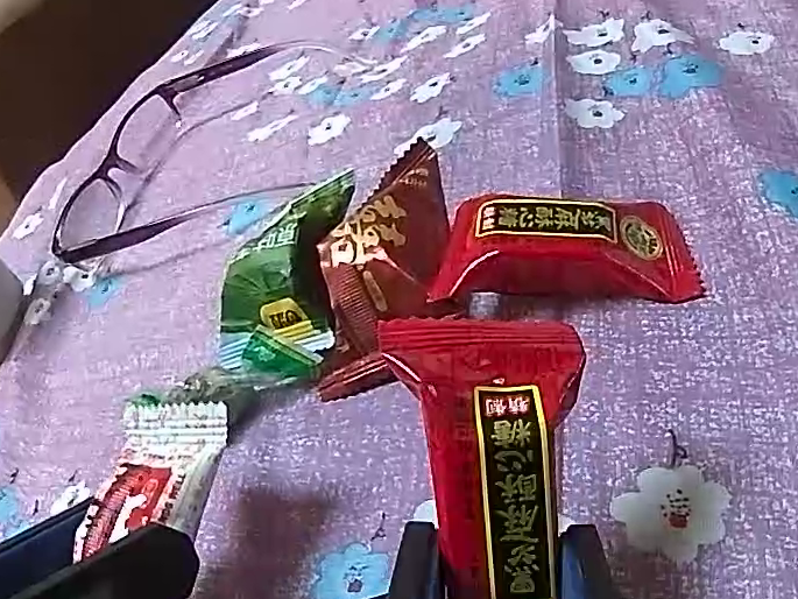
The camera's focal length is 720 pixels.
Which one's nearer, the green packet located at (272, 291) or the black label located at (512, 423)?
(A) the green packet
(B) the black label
B
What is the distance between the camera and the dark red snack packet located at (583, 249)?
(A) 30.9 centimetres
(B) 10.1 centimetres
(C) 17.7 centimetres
C
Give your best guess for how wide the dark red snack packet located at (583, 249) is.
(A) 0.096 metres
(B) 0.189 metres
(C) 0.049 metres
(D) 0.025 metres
D
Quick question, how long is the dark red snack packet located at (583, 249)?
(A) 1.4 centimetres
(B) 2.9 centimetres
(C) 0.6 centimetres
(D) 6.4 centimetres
D
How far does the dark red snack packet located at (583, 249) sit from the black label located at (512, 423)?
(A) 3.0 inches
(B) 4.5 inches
A
